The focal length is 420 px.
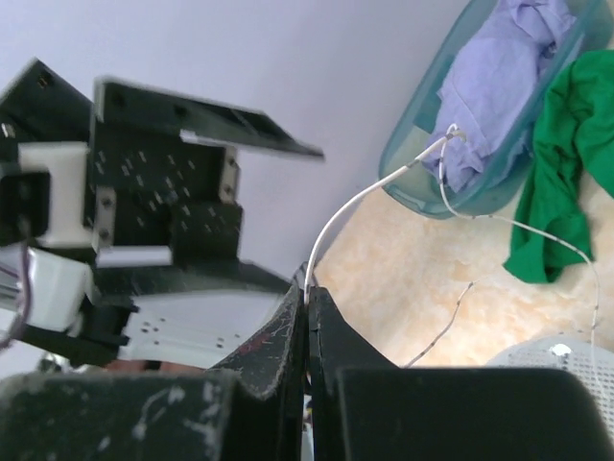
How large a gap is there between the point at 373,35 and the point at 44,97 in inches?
24.15

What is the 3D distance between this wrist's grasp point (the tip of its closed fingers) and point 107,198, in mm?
165

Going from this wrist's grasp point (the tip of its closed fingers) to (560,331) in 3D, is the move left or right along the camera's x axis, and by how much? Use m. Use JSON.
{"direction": "right", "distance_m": 0.261}

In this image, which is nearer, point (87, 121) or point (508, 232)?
point (87, 121)

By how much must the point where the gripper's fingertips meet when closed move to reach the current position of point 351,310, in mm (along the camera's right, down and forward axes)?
(79, 122, 591)

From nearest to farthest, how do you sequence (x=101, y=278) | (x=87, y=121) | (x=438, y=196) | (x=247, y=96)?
(x=101, y=278), (x=87, y=121), (x=438, y=196), (x=247, y=96)

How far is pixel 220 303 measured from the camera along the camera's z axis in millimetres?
968

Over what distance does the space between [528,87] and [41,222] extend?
0.542 m

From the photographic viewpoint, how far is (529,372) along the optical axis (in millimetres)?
33

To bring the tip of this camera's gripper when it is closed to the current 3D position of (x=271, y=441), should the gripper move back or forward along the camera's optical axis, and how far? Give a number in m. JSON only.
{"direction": "back", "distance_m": 0.097}

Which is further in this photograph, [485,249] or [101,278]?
[485,249]

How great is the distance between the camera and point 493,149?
536 mm

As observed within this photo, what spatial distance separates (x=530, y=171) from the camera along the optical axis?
0.499 m

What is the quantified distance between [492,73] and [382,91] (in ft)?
0.927

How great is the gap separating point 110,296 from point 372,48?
672mm

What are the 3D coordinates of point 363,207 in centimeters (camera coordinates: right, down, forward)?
(11.5, -4.5, 84.0)

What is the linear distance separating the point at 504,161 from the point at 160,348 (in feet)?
1.634

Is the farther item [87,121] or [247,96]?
[247,96]

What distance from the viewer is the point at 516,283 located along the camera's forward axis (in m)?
0.481

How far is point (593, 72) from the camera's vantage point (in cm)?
41.8

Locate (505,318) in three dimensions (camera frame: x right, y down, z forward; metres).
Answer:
(0.233, 0.103, 0.477)

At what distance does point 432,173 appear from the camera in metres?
0.675

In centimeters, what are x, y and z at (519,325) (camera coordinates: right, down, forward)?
(24.1, 10.7, 45.8)

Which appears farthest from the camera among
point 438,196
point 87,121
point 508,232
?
point 438,196

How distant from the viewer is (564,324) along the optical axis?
0.416 meters

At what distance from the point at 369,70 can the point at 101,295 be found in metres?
0.672

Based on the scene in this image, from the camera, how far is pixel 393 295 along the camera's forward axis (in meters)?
0.660
